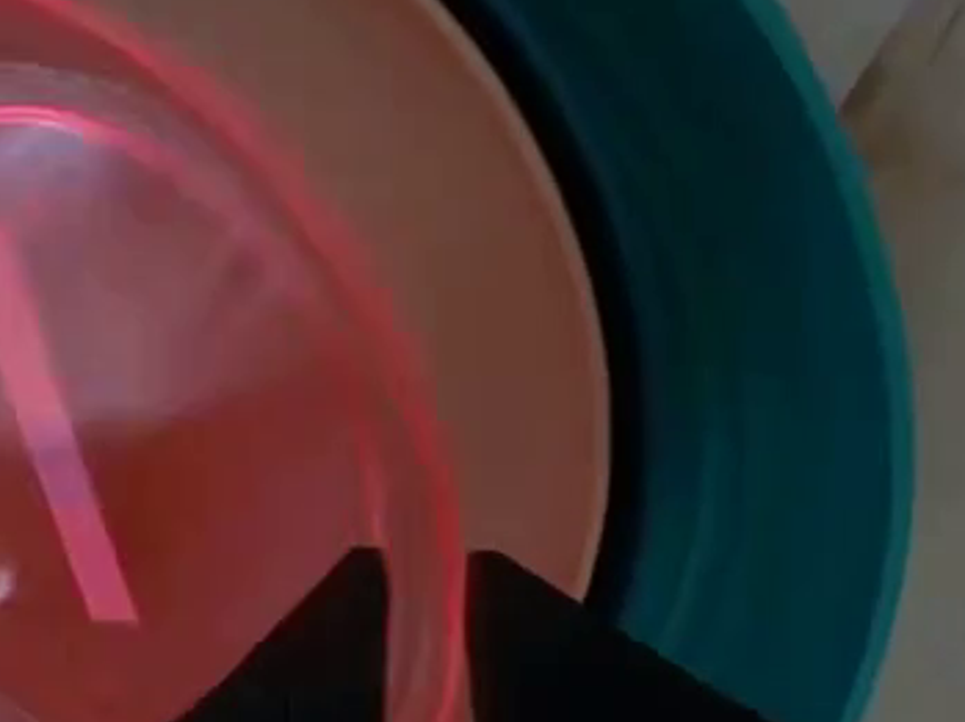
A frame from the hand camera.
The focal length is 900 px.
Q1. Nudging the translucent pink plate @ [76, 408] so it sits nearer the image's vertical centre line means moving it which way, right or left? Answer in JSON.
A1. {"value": "right"}

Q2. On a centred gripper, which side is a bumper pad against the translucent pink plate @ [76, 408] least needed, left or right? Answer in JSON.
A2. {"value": "right"}

